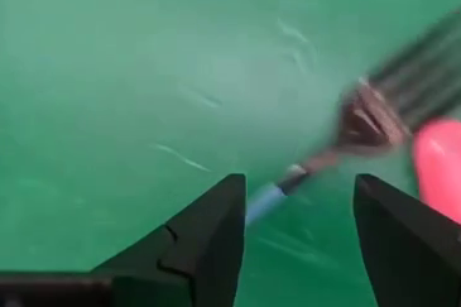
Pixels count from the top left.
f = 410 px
Operator: To get the tool pointing straight at the slim blue handle at (x=270, y=196), which way do I go and by how much?
Robot: 0.9 cm to the left / 0.9 cm down.
Operator: Homework: in the wrist camera image, how far above or below the gripper axis is the pink handle at (x=450, y=152)?
Robot: 0.6 cm up.
Operator: how far till the fingertips are even with the slim blue handle at (x=270, y=196)
Robot: 1.1 cm.
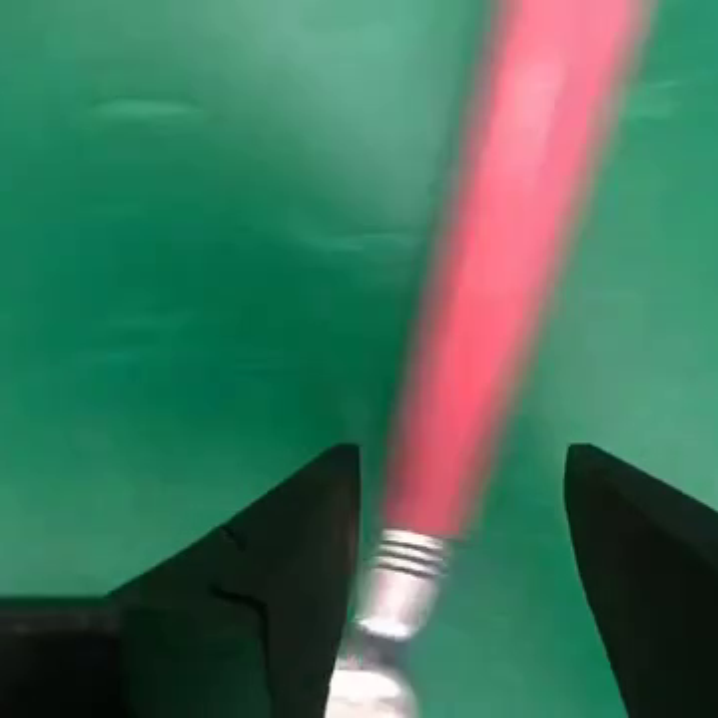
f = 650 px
Operator: To get the tool pointing straight at the pink handle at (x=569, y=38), which way do I go and by how much?
Robot: 1.6 cm to the right / 6.8 cm up.
Operator: how far till the fingertips are even with the pink handle
Robot: 2.0 cm.
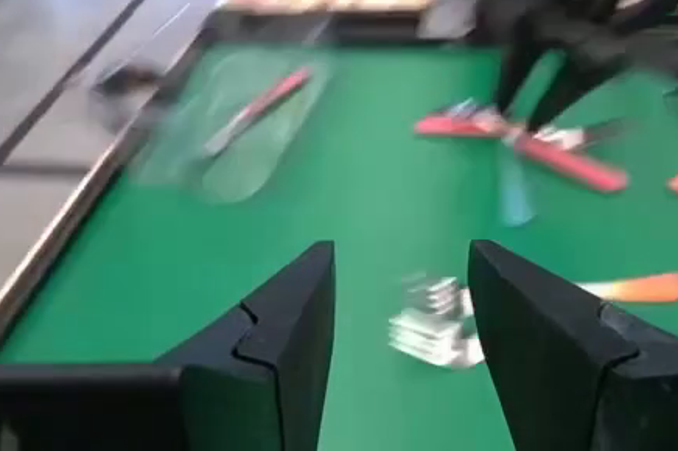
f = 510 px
Operator: To get the tool pointing straight at the orange-tipped handle at (x=660, y=288), which way do I go and by how much?
Robot: 20.6 cm to the right / 14.2 cm down.
Operator: how far till the fingertips are even with the orange-tipped handle at (x=660, y=288)
Robot: 21.3 cm.
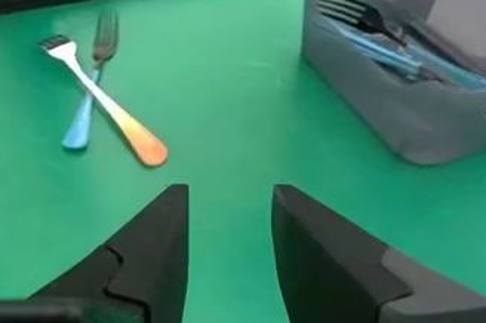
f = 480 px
Operator: how far till the fingertips are even with the container at (x=437, y=120)
Robot: 22.4 cm.
